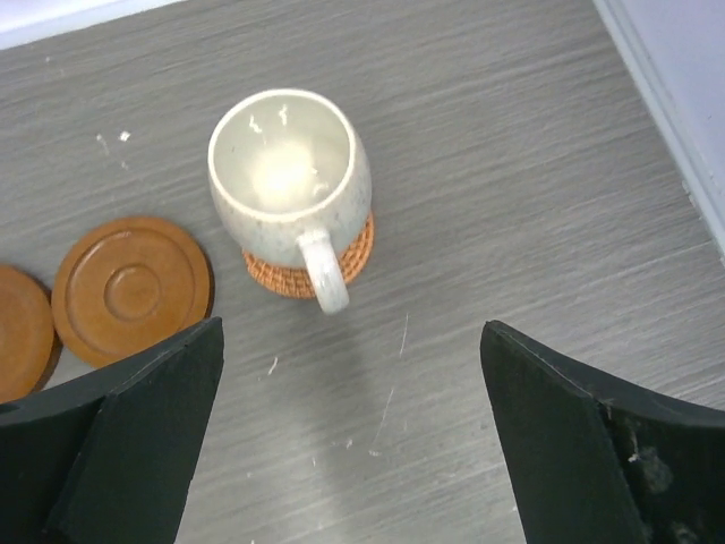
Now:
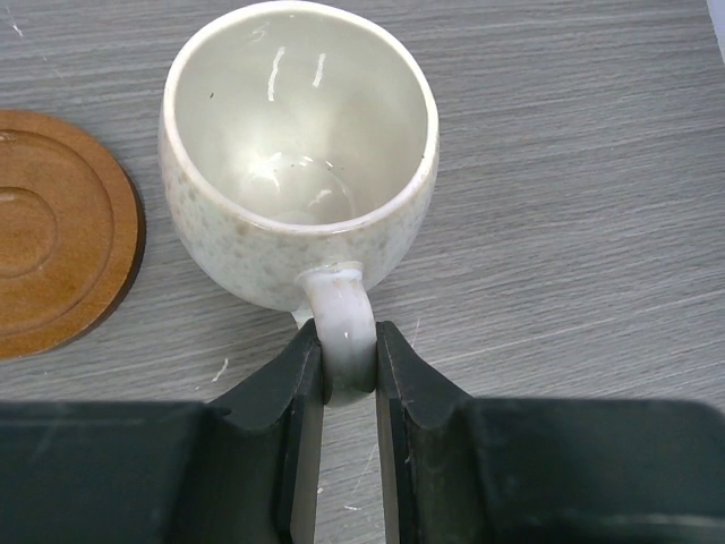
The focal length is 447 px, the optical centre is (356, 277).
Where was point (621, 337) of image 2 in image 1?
[571, 307]
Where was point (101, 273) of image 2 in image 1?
[190, 310]
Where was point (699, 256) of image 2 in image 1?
[631, 235]
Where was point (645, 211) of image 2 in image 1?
[579, 207]
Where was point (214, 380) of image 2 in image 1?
[269, 372]
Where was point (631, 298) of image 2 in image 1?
[576, 276]
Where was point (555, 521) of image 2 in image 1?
on the gripper
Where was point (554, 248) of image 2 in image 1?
[506, 248]
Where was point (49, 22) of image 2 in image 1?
[142, 156]
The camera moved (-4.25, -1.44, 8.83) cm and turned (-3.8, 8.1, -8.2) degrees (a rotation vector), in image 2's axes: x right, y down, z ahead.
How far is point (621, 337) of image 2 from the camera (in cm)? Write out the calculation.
Match in image 1: (571, 307)
Lens distortion: small
Without the rotation = (571, 307) rotated by (3.8, -8.1, 8.2) degrees = (493, 301)
Disparity in x = 493 - 621 = -128 px
Pixels from centre = 493 - 356 = 137 px
Depth = (focal length * move right - pixels from centre * move ahead) / disparity = (447 * (-4.25) - 137 * 8.83) / (-128) = (-1899.75 - 1209.71) / (-128) = -3109.46 / (-128) = 24.3 cm
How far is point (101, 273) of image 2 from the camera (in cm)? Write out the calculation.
Match in image 1: (190, 310)
Lens distortion: small
Without the rotation = (190, 310) rotated by (3.8, -8.1, 8.2) degrees = (113, 251)
Disparity in y = 251 - 273 = -22 px
Pixels from centre = 251 - 277 = -26 px
Depth = (focal length * move down - pixels from centre * move ahead) / disparity = (447 * (-1.44) - (-26) * 8.83) / (-22) = (-643.68 - (-229.58)) / (-22) = -414.1 / (-22) = 18.8 cm
